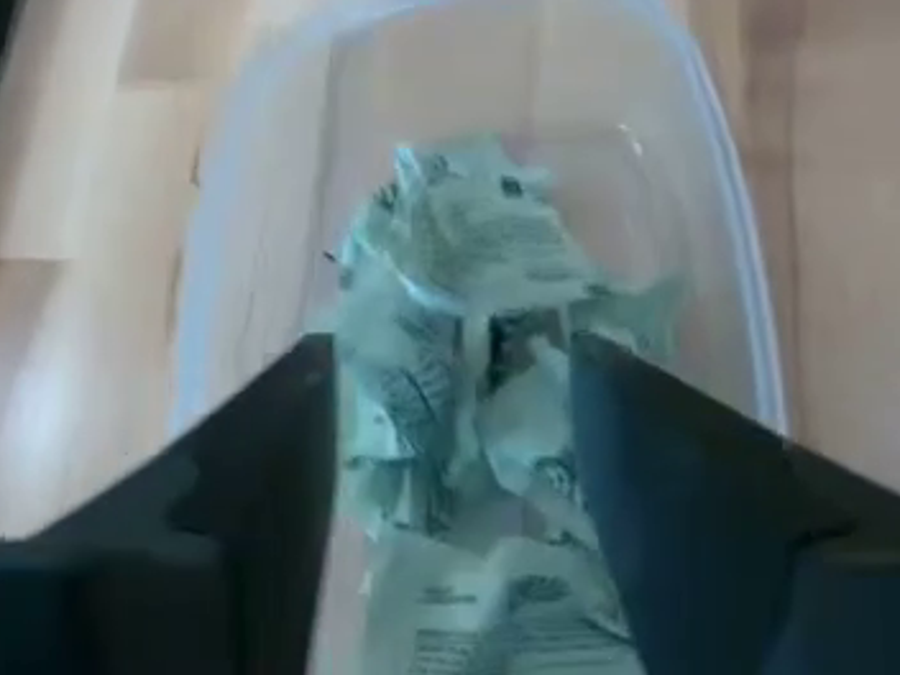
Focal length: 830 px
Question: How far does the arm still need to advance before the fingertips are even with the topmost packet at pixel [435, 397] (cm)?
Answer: The topmost packet at pixel [435, 397]: 3.3 cm.

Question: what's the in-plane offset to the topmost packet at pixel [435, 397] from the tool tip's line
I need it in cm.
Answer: Just 0.0 cm to the left and 2.4 cm down.

